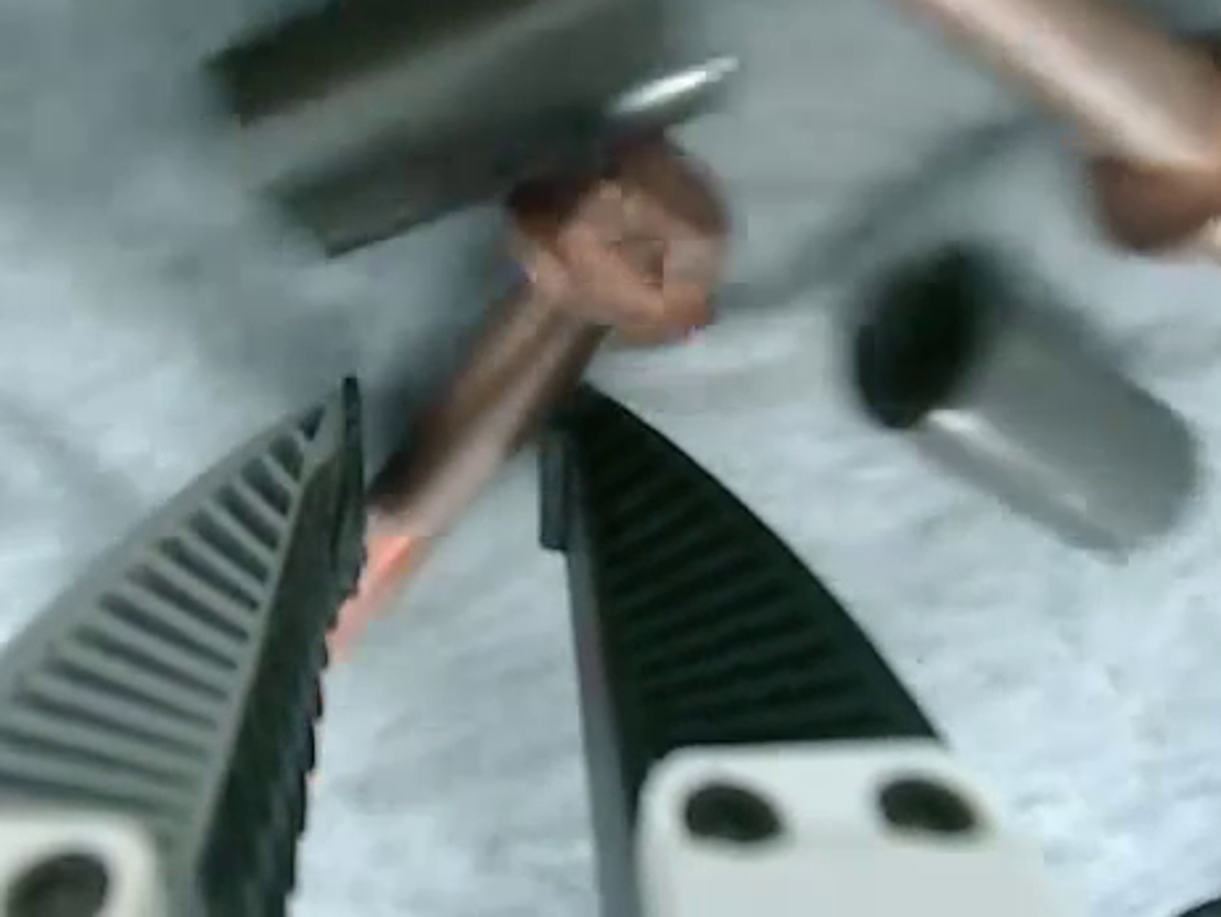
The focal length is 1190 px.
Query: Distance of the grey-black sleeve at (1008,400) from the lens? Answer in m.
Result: 0.121 m.
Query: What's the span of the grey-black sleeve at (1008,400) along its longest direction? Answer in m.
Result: 0.043 m.
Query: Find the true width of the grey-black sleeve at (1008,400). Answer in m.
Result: 0.020 m.
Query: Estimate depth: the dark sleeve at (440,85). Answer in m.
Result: 0.100 m.
